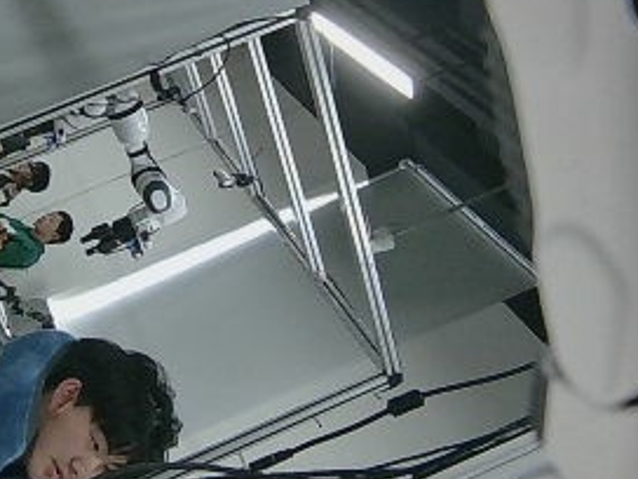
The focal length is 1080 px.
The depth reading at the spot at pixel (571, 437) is 11.0 cm.
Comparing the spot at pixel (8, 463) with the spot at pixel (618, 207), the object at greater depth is the spot at pixel (8, 463).
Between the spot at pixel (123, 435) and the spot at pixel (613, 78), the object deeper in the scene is the spot at pixel (123, 435).
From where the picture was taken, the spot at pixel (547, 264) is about 10.2 cm away.
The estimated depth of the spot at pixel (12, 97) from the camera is 249.8 cm.
